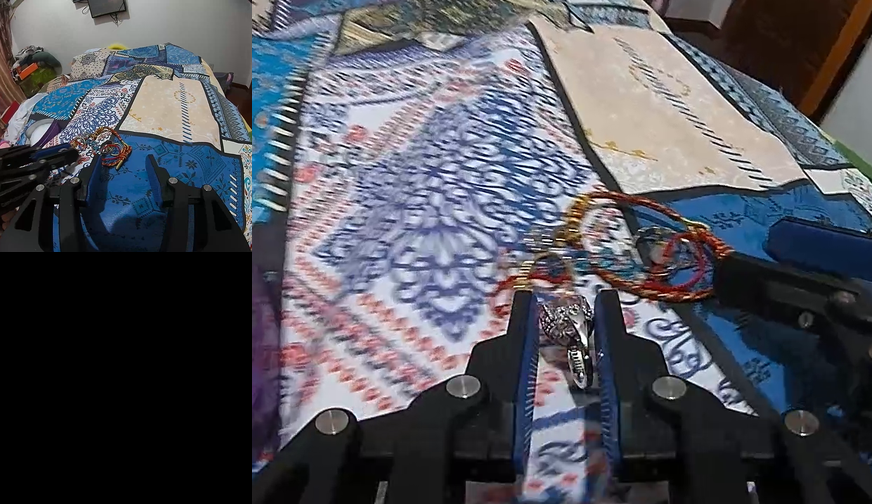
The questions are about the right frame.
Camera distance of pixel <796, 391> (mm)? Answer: 118 mm
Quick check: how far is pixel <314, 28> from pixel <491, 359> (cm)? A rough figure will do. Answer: 41 cm
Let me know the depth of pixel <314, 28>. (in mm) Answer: 333 mm
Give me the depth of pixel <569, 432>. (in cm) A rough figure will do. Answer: 11 cm
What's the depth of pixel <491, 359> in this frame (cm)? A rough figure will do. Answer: 9 cm
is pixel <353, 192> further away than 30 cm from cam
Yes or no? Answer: no
